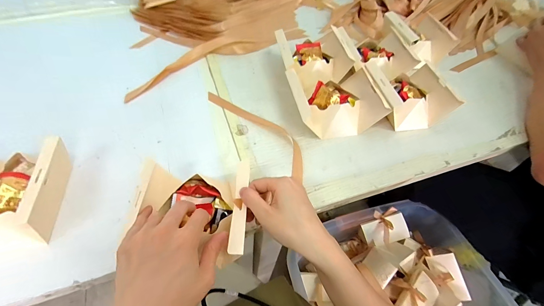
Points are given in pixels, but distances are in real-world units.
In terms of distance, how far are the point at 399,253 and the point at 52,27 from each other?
104.1 cm

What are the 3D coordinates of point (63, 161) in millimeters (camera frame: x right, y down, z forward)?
(-297, 12, 369)

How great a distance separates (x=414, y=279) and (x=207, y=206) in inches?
23.77

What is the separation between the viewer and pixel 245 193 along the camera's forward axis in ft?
1.04

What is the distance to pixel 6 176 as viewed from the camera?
32.1cm

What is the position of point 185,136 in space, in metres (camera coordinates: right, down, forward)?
(-0.155, -0.029, 0.463)

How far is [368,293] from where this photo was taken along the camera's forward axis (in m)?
0.30

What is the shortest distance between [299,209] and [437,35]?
1.910 feet

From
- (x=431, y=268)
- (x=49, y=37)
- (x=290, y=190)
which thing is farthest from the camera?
(x=431, y=268)

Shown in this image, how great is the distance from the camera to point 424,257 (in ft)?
2.39

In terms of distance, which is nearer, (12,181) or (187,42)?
(12,181)

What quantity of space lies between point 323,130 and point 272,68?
0.20m

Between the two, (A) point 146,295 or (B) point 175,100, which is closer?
(A) point 146,295

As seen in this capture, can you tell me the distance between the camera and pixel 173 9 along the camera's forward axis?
2.233 feet

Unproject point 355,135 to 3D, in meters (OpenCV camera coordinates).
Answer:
(0.154, -0.032, 0.479)

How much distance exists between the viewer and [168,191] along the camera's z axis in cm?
36.7

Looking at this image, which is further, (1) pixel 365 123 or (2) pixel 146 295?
(1) pixel 365 123

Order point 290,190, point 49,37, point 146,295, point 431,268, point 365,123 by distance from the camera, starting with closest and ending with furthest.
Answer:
point 146,295
point 290,190
point 365,123
point 49,37
point 431,268

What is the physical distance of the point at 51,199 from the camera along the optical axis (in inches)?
13.46

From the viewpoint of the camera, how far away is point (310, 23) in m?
0.70

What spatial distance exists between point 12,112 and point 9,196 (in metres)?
0.24

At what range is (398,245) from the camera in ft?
2.38

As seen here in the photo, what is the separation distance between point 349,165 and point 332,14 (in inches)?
18.65
